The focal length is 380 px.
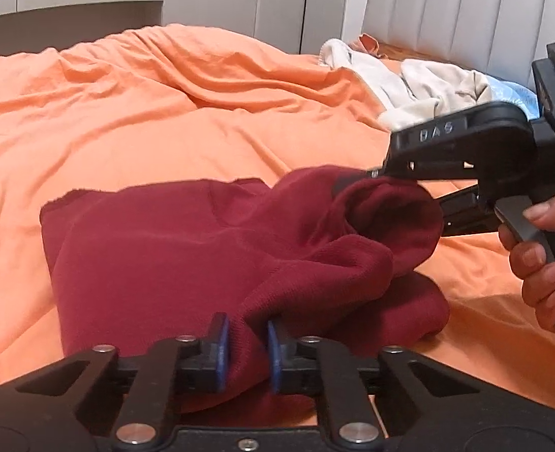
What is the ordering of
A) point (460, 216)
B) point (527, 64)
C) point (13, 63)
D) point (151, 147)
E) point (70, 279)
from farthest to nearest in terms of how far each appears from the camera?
1. point (527, 64)
2. point (13, 63)
3. point (151, 147)
4. point (460, 216)
5. point (70, 279)

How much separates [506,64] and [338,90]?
24.53 inches

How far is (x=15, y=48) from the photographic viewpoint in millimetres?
1349

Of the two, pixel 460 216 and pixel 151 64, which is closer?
pixel 460 216

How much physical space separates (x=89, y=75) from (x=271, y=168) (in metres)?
0.514

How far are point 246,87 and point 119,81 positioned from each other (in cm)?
28.0

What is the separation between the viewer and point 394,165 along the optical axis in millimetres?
218

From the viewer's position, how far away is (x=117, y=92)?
2.351ft

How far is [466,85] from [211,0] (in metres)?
1.384

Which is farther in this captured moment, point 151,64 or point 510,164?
point 151,64

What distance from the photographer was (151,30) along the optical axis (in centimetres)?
80.1

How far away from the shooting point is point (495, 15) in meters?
0.931

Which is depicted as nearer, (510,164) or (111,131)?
(510,164)

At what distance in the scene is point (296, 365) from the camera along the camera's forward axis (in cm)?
10.3

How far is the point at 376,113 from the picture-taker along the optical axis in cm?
73.8

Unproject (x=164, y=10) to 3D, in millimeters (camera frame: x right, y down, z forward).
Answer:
(-503, -994, 1495)

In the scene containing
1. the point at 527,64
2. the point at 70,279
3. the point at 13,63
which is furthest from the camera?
the point at 527,64

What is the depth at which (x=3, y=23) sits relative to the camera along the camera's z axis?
1223 millimetres

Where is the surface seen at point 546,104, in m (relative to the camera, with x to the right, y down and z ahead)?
(0.171, -0.077, 0.187)

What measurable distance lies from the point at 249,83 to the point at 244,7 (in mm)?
1161

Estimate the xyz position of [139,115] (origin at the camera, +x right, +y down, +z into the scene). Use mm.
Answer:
(-244, -198, 629)

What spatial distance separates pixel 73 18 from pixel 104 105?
1.204 m

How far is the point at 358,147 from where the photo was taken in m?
0.532
